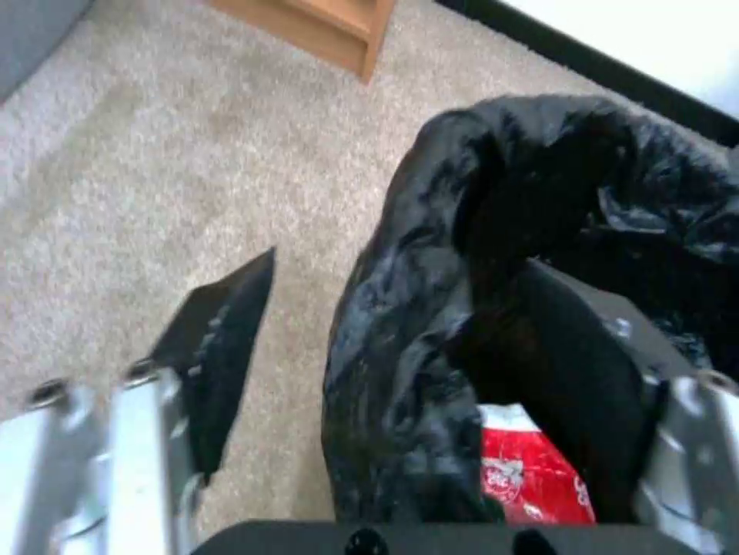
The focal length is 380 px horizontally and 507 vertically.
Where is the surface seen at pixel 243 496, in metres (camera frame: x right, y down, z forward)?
(-0.113, 0.148, 0.336)

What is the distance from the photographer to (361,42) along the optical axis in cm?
61.3

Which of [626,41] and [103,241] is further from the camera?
[626,41]

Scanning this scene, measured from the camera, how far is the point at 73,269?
15.11 inches

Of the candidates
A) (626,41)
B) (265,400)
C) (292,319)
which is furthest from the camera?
(626,41)

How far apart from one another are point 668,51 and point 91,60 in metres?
1.08

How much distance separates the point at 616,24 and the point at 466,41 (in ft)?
1.06

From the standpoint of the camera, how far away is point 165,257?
0.41 m

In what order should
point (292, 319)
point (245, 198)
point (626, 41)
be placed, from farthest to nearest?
point (626, 41) > point (245, 198) > point (292, 319)

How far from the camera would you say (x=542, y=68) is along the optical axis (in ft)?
2.76

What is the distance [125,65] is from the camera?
0.52 meters

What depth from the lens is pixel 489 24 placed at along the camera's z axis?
849 millimetres

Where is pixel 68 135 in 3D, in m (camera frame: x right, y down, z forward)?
(-0.367, -0.128, 0.452)

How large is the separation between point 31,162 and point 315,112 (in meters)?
0.35

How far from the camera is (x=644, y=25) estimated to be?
0.79 m

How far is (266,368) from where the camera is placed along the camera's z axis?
0.39 m

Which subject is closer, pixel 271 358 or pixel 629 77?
pixel 271 358

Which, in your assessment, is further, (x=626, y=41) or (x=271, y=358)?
(x=626, y=41)

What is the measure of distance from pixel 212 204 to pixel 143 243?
83 mm

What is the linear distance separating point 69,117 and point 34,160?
63 mm

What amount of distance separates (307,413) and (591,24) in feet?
2.84

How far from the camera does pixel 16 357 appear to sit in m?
0.34

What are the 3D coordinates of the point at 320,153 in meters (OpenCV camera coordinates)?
(-0.072, -0.134, 0.544)
